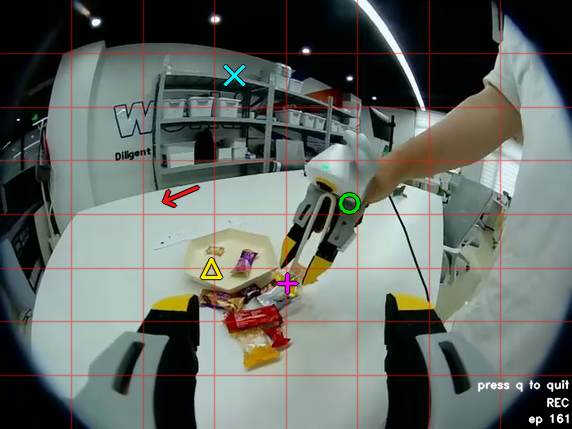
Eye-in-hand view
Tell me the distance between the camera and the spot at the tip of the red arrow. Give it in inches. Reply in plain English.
The scene depth at the spot at the tip of the red arrow is 28.1 in.
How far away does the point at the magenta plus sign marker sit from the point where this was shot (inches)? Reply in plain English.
The point at the magenta plus sign marker appears at a camera distance of 10.2 in.
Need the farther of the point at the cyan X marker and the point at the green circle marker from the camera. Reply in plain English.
Of the point at the cyan X marker and the point at the green circle marker, the camera is farther from the point at the cyan X marker.
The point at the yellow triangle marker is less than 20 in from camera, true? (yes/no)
Yes.
